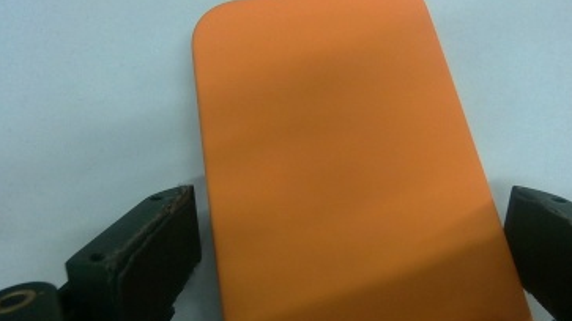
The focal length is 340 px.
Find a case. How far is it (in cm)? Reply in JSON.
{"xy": [349, 180], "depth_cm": 8.4}
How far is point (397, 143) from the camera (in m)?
0.09
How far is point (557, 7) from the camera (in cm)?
12.3
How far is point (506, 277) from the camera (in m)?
0.08
